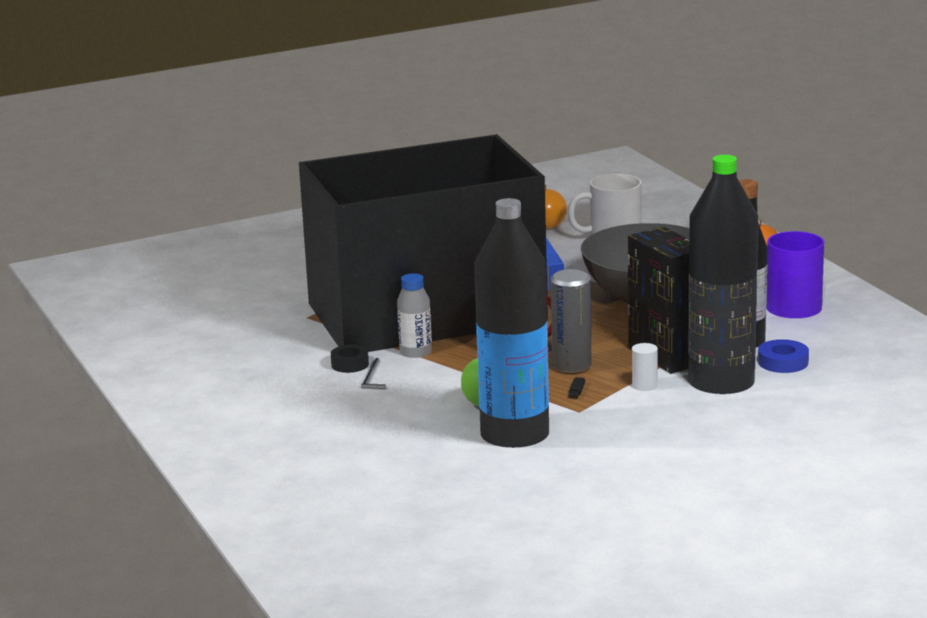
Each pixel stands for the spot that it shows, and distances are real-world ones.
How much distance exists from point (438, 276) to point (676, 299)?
34.4cm

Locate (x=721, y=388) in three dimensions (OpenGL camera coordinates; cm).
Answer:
(33.8, -10.5, -272.1)

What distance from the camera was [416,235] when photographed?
284.4 centimetres

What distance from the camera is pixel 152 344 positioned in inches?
115.64

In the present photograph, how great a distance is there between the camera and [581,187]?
3.47 m

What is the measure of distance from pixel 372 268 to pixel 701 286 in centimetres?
46.2

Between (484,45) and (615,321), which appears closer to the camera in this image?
(615,321)

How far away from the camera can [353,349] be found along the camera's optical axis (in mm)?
2858

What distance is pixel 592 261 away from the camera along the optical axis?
2.97 metres

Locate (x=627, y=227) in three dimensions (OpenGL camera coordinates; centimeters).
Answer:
(24.4, 12.1, -309.8)

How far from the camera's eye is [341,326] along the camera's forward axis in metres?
2.87

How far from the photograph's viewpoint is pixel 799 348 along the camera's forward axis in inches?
110.32

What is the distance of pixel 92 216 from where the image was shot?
6.04 m

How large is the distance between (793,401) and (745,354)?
8.7 centimetres

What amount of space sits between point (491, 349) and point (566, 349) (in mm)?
242

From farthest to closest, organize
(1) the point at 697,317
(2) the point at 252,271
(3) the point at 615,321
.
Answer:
(2) the point at 252,271
(3) the point at 615,321
(1) the point at 697,317

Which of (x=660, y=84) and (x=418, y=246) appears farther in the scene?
(x=660, y=84)
